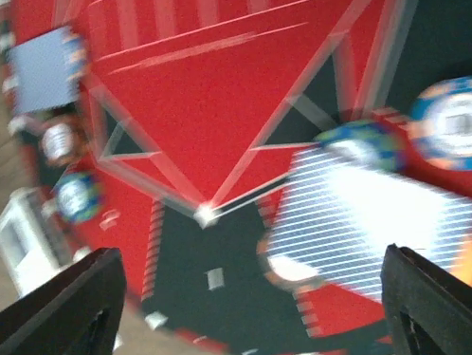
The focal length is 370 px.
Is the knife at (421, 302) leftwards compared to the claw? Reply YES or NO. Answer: no knife in view
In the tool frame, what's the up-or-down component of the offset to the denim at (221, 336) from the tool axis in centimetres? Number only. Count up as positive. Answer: denim not found
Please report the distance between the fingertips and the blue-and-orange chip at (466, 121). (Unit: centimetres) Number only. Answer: 11.8
